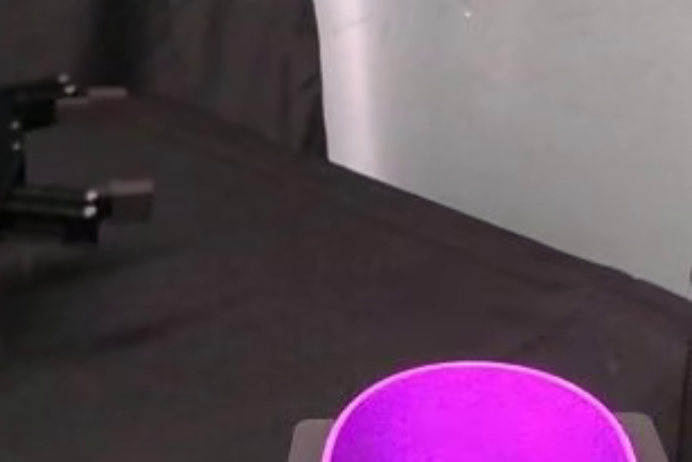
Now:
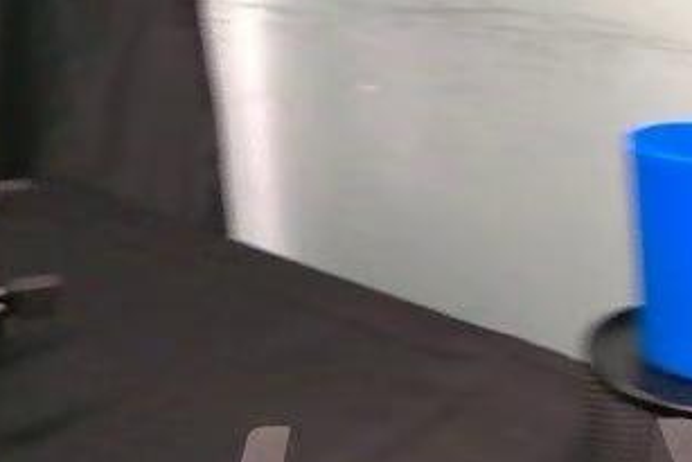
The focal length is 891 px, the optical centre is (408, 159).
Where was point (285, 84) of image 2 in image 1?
[384, 10]
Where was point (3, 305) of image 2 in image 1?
[99, 208]
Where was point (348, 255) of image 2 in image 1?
[443, 185]
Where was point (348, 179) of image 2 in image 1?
[445, 107]
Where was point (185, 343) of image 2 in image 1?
[279, 260]
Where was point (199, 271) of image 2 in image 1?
[294, 191]
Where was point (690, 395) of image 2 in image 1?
out of view
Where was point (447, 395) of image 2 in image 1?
[541, 323]
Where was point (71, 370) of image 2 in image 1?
[168, 281]
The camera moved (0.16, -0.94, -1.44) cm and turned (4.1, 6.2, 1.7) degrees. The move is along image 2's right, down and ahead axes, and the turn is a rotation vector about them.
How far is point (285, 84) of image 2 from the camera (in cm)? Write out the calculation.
In image 1: (384, 10)
Lens distortion: small
Corrected for the turn = (384, 10) rotated by (-4.1, -6.2, -1.7) degrees = (284, 76)
Disparity in y = 76 - 84 = -8 px, too small to triangulate
Depth by eye: about 108.1 cm
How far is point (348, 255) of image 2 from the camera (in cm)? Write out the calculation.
In image 1: (443, 185)
Lens distortion: small
Corrected for the turn = (443, 185) rotated by (-4.1, -6.2, -1.7) degrees = (348, 250)
Disparity in y = 250 - 255 = -5 px, too small to triangulate
Depth by eye: about 107.2 cm
